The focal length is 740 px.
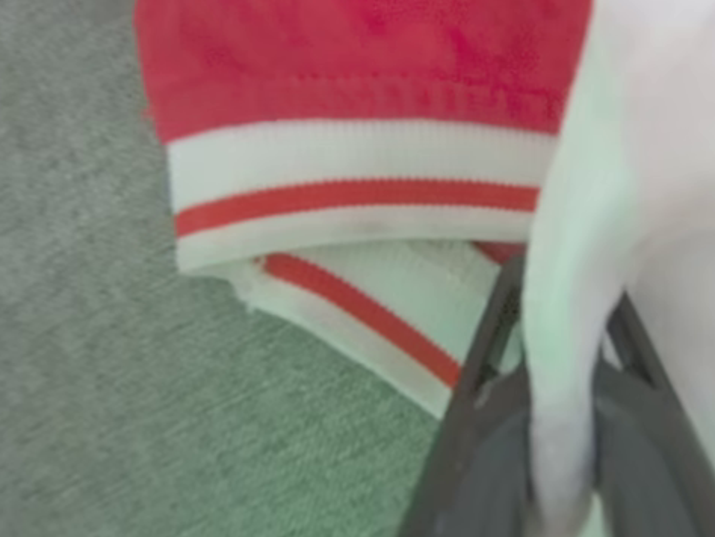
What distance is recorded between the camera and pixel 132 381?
14.2cm

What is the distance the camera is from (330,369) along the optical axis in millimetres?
132

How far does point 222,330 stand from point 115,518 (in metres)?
0.036

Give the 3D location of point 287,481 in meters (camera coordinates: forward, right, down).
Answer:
(0.135, -0.011, 0.034)

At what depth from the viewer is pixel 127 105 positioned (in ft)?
0.460

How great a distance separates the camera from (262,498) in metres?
0.137

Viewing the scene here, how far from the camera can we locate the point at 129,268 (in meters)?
0.141

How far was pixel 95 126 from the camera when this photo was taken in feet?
0.466

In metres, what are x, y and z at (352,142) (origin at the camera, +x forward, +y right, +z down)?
(0.111, -0.001, -0.019)

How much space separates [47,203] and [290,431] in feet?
0.192

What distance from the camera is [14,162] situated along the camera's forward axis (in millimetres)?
147

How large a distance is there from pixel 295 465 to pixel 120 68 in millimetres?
75

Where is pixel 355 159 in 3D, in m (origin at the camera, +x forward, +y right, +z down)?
(0.111, -0.001, -0.016)

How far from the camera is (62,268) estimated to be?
14.5cm

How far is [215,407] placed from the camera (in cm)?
13.8
